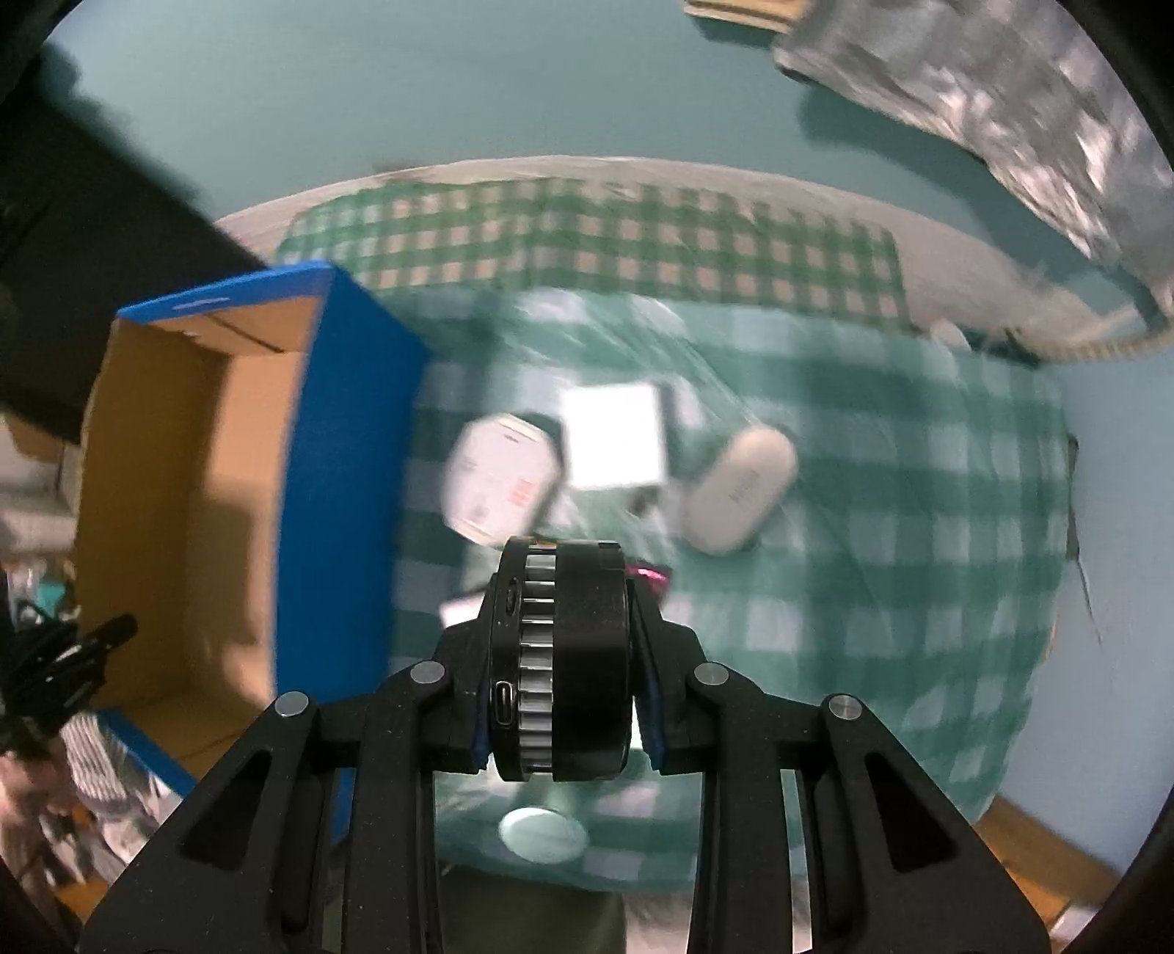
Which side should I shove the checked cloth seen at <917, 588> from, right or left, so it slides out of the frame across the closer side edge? left
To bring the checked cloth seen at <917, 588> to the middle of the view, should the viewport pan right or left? right
